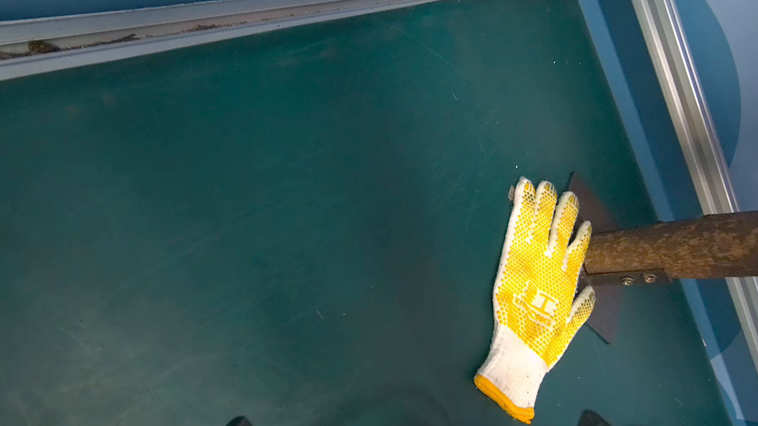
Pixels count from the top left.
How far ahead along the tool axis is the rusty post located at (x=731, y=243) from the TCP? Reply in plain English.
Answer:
It's 170 mm.
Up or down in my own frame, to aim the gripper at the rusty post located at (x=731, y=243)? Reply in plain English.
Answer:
To aim directly at the rusty post located at (x=731, y=243), the end effector must shift, in its own frame, down.
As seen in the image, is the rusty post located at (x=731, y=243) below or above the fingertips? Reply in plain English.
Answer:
The rusty post located at (x=731, y=243) appears above the fingertips in the image.
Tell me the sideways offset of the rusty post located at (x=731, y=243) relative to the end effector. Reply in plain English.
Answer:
For the rusty post located at (x=731, y=243): 259 mm right.
